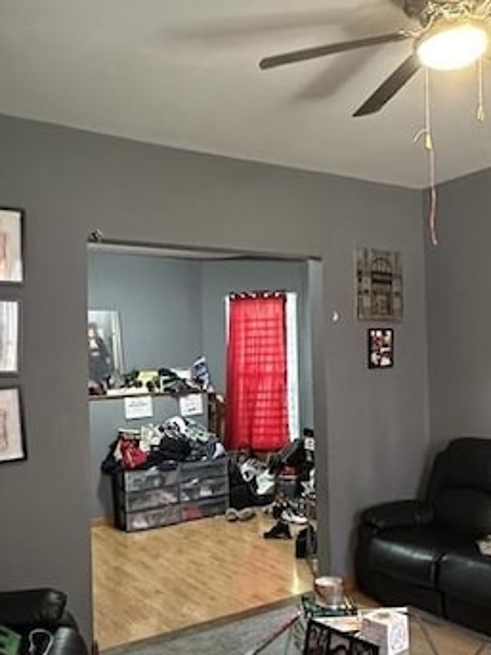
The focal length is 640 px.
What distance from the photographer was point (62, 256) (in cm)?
338

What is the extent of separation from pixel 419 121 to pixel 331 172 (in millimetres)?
970

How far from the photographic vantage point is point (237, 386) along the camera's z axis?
704 cm

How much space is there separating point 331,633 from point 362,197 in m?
3.13

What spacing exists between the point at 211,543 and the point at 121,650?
2033 millimetres

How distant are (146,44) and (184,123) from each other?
81 cm

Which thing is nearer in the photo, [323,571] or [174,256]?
[323,571]

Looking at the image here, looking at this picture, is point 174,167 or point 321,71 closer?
point 321,71

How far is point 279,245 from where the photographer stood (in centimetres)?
407

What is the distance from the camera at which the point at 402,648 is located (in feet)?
6.96

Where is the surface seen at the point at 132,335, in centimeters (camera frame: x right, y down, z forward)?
(-117, 12, 684)

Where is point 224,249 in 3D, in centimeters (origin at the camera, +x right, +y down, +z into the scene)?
(-11, -46, 395)

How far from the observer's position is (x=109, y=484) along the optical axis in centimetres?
612

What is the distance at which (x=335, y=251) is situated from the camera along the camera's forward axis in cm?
432

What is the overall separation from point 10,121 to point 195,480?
3.89 metres

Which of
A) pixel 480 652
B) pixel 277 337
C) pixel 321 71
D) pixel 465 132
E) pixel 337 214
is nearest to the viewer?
pixel 480 652

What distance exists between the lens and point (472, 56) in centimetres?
201

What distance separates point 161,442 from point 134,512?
0.72 m

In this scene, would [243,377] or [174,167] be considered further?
[243,377]

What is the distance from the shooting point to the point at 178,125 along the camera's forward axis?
11.2 ft

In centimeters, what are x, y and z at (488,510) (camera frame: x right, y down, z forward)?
(151, 115, 378)

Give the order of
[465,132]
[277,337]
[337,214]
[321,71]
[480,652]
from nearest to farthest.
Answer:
[480,652] → [321,71] → [465,132] → [337,214] → [277,337]

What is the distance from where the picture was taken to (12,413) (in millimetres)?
3177
